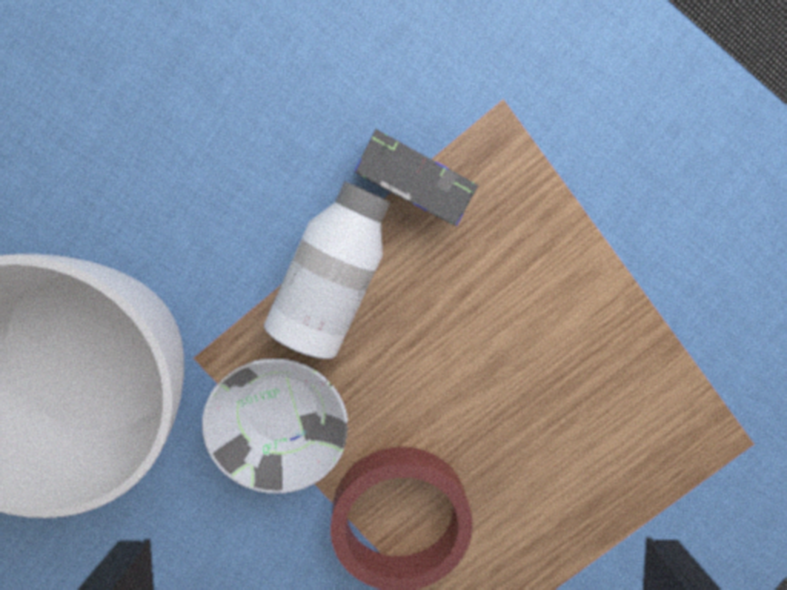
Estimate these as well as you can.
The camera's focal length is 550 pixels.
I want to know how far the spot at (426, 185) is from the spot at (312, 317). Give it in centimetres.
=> About 10.0 centimetres
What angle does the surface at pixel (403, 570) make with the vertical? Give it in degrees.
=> About 1 degree
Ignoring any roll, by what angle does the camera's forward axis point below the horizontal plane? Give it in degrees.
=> About 78 degrees
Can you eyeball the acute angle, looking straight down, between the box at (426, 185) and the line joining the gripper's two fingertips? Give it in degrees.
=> About 28 degrees
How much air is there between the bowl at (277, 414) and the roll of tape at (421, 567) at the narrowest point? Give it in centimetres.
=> About 2.0 centimetres
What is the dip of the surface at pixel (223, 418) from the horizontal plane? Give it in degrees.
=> About 53 degrees
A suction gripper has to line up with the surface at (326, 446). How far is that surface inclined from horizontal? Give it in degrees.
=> About 54 degrees
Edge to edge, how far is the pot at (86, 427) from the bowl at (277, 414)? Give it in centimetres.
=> About 1.6 centimetres
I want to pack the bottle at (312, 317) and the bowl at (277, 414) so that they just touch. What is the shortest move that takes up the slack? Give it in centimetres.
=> About 1.2 centimetres
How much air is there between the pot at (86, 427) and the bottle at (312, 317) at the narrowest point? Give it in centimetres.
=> About 5.0 centimetres
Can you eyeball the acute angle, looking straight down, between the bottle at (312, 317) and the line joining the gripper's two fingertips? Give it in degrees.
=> About 65 degrees
